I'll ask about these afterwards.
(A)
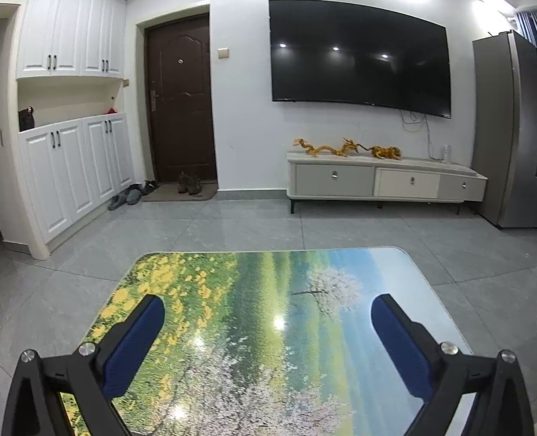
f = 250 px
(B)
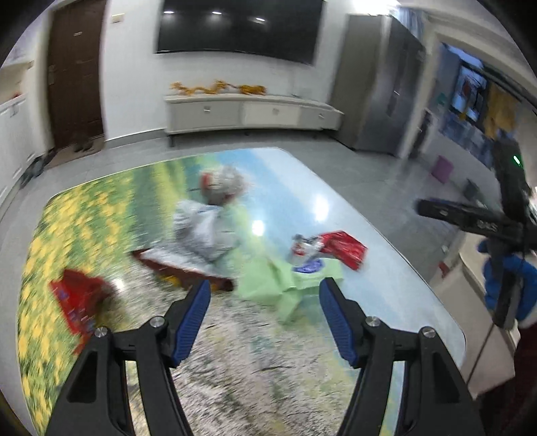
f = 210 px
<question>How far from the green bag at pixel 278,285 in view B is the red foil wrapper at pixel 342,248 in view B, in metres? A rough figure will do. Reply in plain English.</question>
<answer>I get 0.1 meters.</answer>
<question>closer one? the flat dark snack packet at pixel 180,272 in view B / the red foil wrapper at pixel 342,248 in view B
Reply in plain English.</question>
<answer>Pretty sure it's the flat dark snack packet.</answer>
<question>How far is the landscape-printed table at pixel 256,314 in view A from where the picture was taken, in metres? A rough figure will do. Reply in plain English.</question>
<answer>Approximately 0.4 meters.</answer>
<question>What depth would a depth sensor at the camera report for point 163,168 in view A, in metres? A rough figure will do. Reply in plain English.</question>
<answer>It's roughly 2.7 meters from the lens.</answer>
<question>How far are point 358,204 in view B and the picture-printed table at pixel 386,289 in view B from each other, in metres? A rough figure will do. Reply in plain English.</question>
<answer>Around 1.2 meters, point to point.</answer>
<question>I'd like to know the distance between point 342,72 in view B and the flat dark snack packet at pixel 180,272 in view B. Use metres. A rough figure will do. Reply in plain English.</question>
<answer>They're about 2.6 meters apart.</answer>
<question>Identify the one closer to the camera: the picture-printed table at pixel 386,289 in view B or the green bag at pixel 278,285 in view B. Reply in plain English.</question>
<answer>The green bag is closest.</answer>
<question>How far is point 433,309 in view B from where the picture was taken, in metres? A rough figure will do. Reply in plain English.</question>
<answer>0.2 meters, roughly.</answer>
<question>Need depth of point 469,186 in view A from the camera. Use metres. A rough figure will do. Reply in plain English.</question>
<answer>It's about 1.6 meters away.</answer>
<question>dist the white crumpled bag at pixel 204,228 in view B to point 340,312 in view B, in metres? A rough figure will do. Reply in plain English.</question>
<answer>It's about 0.2 meters.</answer>
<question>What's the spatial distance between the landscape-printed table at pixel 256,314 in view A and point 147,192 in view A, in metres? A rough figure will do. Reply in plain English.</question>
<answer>Approximately 2.5 meters.</answer>
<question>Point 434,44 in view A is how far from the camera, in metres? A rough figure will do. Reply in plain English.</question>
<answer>I'd say 1.4 meters.</answer>
